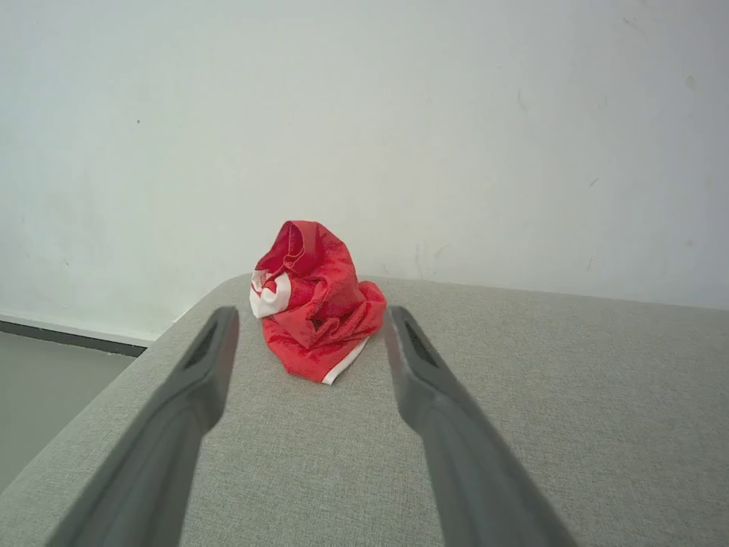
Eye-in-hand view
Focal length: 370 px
Input: Which is the more faraway one, point column 231, row 107 or the garment located at column 315, row 304? Reply in plain English.
Output: Looks like point column 231, row 107.
Input: What's the distance from my viewpoint to point column 489, row 197? Roughly is fine. Reply in plain English.
Output: I'd estimate 24 inches.
Input: Which is at a greater distance from the camera, point column 669, row 428 or point column 664, row 23? Reply in plain English.
Output: That's point column 664, row 23.
Input: Tell me the distance between point column 669, row 428 and the garment located at column 315, row 304. Roughly is fine. Reply in plain English.
Output: Roughly 11 inches.
Input: Along the viewing direction, how far away is point column 323, row 385? Roughly is fine. Reply in plain English.
Output: Around 13 inches.
